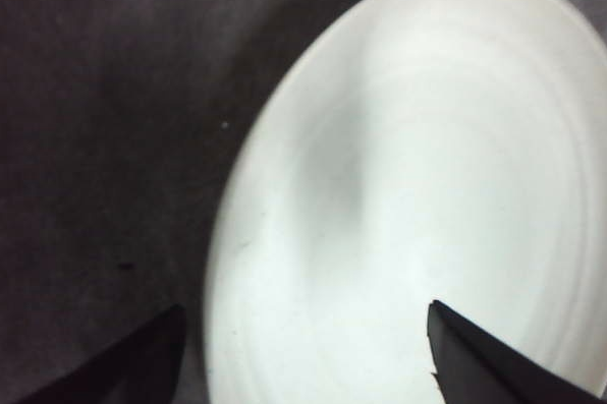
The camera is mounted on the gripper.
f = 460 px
- How far should I advance the hand so its fingertips are level with the white plate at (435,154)?
Options: 11.4 centimeters | 6.7 centimeters
- 6.7 centimeters
- The gripper must shift which way to line up with the white plate, left or right?
Options: right | left
- right
- In the gripper's own coordinates, how far up or down is the white plate from its approach axis?
Options: 2.7 centimeters down | 2.7 centimeters up
- 2.7 centimeters up
